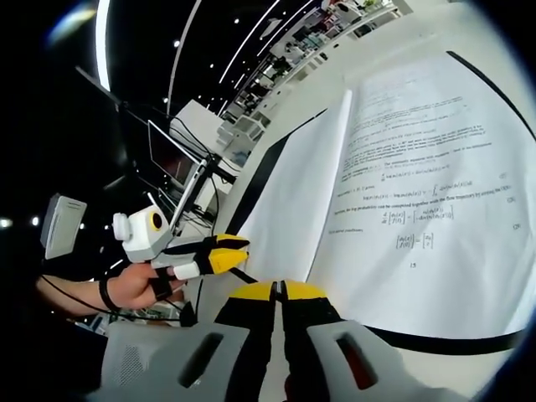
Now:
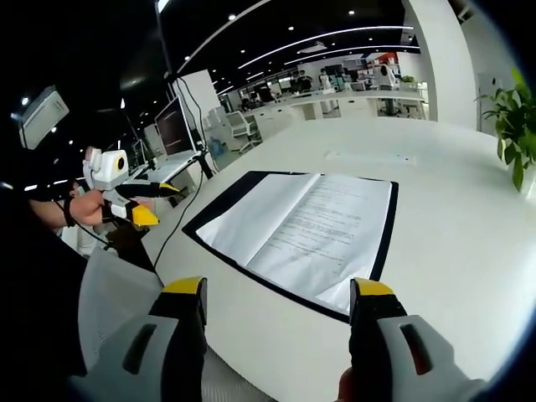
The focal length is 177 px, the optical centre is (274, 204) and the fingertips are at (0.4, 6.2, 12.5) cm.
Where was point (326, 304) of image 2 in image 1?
out of view
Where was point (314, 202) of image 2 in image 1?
[370, 115]
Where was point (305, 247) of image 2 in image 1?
[415, 198]
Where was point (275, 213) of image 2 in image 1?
[320, 168]
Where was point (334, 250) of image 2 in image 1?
[479, 172]
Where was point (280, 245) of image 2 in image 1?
[358, 223]
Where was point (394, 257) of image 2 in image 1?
out of view
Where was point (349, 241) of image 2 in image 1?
[485, 139]
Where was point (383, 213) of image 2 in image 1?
[475, 79]
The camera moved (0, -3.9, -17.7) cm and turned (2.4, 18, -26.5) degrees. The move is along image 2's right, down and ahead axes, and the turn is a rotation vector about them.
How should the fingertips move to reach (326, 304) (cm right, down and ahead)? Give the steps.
Same point in image 1: out of view, so can't triangulate
Depth ≈ 19.2 cm
Right of the camera ≈ 6.5 cm
Down from the camera ≈ 12.6 cm
From the fingertips = (right, down, depth) − fingertips = (6.5, 12.6, 19.2) − (0.4, 6.2, 12.5) = (6.1, 6.4, 6.7) cm
Between the fingers? no
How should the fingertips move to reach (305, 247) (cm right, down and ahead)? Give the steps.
Same point in image 1: (415, 198)
Lens distortion: too large to triangulate
Depth ≈ 27.6 cm
Right of the camera = (x − centre x) × depth ÷ focal length = (305 − 274) × 27.6 ÷ 177 = 4.8 cm
Down from the camera = (y − centre y) × depth ÷ focal length = (247 − 204) × 27.6 ÷ 177 = 6.7 cm
From the fingertips = (right, down, depth) − fingertips = (4.8, 6.7, 27.6) − (0.4, 6.2, 12.5) = (4.4, 0.5, 15.1) cm
Between the fingers? no
